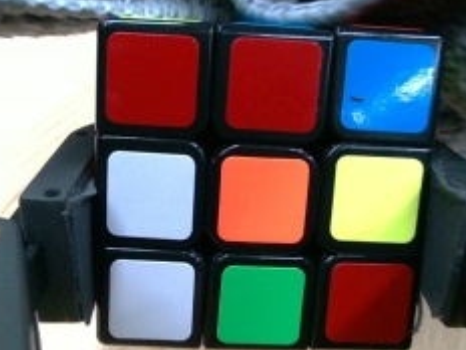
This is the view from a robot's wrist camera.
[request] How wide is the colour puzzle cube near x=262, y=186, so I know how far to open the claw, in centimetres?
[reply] 6.2 centimetres
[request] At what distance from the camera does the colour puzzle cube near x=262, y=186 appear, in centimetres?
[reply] 8.2 centimetres
